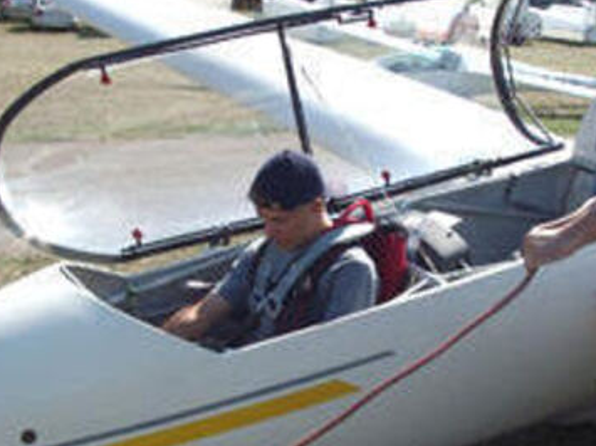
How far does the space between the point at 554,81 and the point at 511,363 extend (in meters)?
13.1

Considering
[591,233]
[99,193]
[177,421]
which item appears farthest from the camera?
[99,193]

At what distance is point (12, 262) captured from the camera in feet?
24.1

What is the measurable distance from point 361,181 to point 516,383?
1721mm

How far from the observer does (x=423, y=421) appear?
3661 mm

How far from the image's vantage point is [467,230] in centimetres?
496

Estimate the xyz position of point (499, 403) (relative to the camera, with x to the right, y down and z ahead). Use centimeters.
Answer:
(71, 64, 379)

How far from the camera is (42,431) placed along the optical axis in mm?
3216

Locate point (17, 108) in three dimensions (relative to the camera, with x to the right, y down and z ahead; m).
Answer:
(-1.12, -0.46, 4.29)

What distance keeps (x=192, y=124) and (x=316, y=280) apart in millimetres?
2197

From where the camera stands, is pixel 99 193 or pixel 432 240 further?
pixel 99 193

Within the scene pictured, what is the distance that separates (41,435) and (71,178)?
186 centimetres

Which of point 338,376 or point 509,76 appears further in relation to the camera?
point 509,76

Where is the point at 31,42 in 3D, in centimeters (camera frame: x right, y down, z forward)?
(-829, -561, 3352)

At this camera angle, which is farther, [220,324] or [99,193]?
[99,193]

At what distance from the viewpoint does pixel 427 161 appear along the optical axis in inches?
213

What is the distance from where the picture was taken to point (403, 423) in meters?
3.63

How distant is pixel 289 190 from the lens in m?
3.57

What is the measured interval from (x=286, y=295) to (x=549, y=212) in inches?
73.2

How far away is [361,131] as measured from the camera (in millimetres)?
5823

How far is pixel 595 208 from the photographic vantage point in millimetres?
2768

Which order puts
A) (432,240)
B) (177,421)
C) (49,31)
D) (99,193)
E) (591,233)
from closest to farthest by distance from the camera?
(591,233), (177,421), (432,240), (99,193), (49,31)

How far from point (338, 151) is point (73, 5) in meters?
4.32
